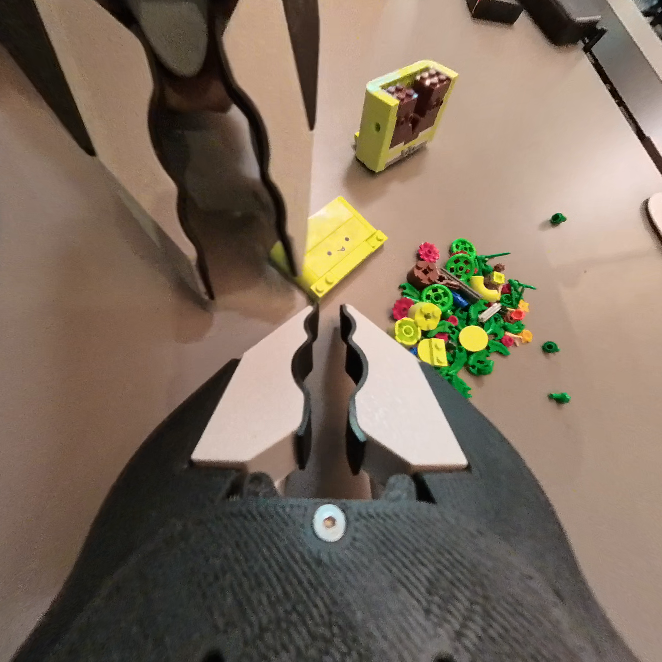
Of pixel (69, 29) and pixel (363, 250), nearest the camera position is pixel (69, 29).
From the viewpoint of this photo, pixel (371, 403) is 0.078 m away.
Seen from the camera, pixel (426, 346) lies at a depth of 0.162 m.
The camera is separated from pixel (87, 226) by 0.146 m.
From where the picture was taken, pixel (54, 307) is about 0.132 m away.
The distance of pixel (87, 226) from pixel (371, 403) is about 0.172 m.
